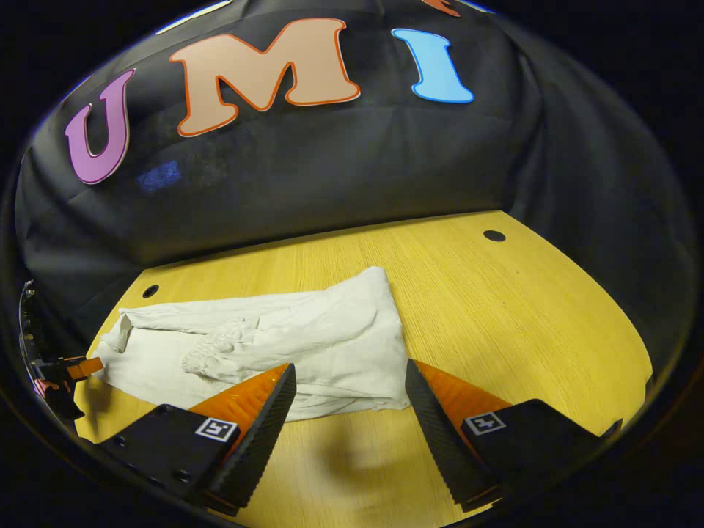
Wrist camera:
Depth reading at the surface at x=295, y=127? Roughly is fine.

395mm

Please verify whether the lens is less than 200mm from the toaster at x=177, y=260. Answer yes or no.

I can't see the toaster here.

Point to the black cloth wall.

x=315, y=161

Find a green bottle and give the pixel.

This image doesn't seem to have a green bottle in it.

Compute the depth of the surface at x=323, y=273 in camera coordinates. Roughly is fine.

454mm

